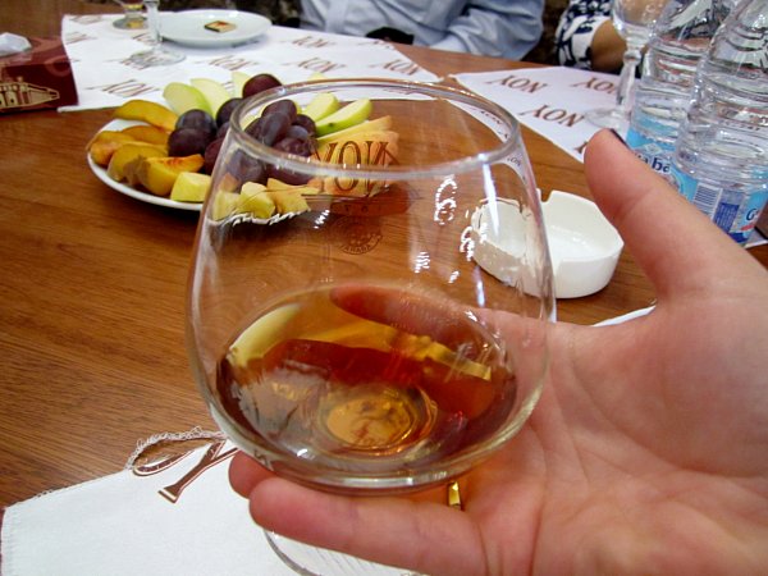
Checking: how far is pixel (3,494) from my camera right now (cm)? 58.5 cm
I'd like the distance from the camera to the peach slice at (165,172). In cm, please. 78.4 cm
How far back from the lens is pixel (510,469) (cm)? 58.4 cm
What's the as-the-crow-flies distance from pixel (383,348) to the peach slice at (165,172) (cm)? 27.7 cm
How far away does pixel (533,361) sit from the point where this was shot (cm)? 54.7 cm
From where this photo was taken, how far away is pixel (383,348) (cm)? 59.2 cm
